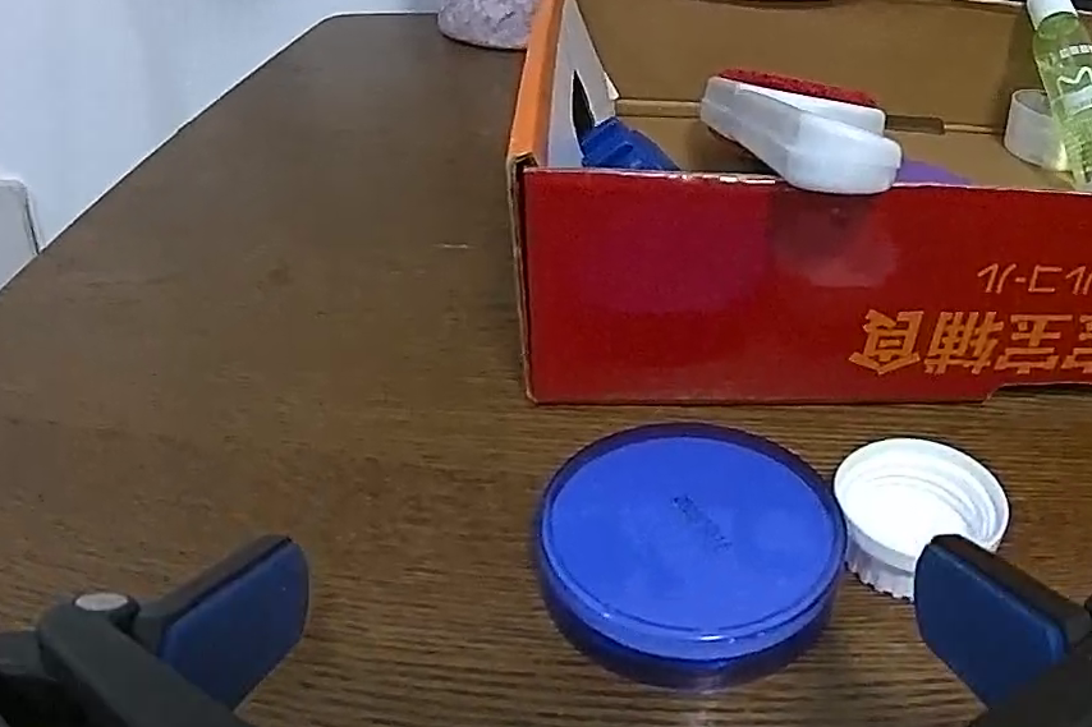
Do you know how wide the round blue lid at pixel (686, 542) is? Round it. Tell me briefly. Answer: Around 7 cm across.
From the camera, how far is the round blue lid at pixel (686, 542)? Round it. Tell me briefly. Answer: Maybe 20 cm.
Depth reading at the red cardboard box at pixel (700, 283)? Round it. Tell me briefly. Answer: Close to 24 cm.
